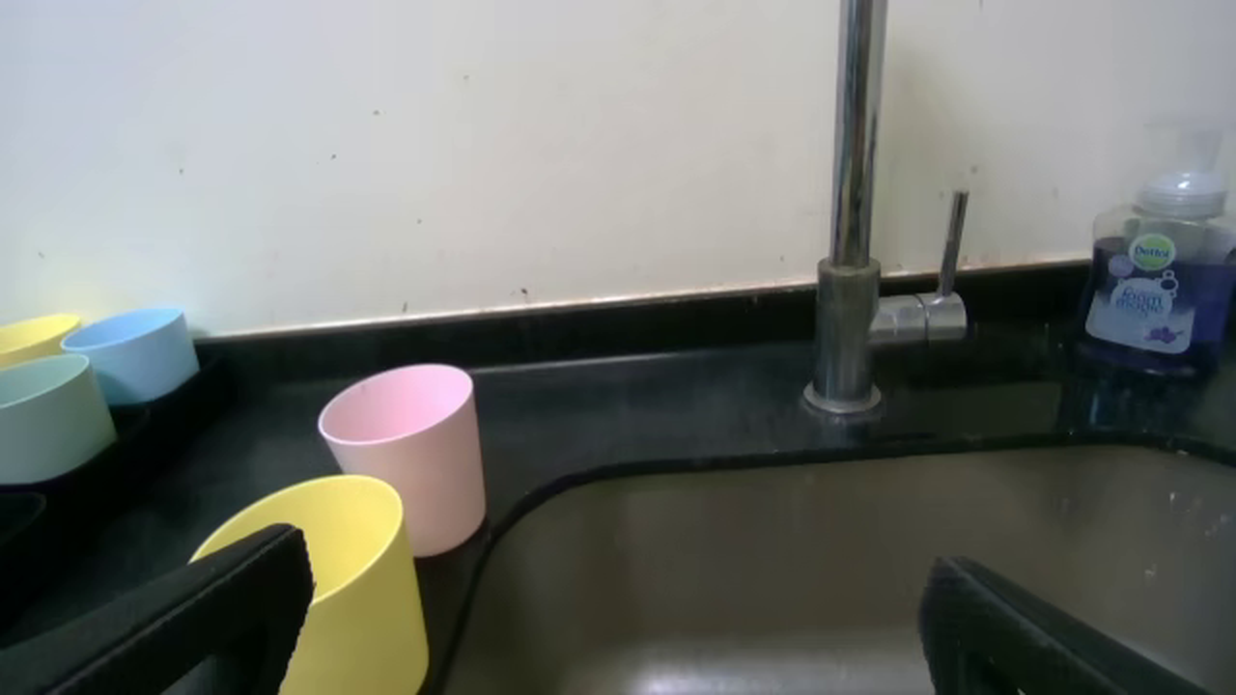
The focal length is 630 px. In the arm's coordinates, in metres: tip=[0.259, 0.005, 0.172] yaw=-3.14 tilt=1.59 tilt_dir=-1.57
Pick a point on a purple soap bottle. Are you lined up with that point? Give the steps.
Purple soap bottle: pixel (1165, 271)
Where the gripper would land, going straight down: below the picture
Offset right in the picture: about 0.317 m
Offset up in the picture: about 0.298 m
Picture right, in the arm's axes = (cos(yaw), sin(yaw)) = (cos(-3.14), sin(-3.14)) = (-1.000, -0.002)
Picture up, in the arm's axes = (-sin(yaw), cos(yaw)) = (0.002, -1.000)
Move = offset right * picture right + offset up * picture up = 0.317 * (-1.000, -0.002) + 0.298 * (0.002, -1.000) = (-0.316, -0.299) m
New position = tip + move = (0.259, 0.005) + (-0.316, -0.299) = (-0.057, -0.294) m
Length of the move = sqrt((-0.316)^2 + (-0.299)^2) = 0.435 m
Lined up (within 0.02 m)? 0.435 >= 0.02, so no
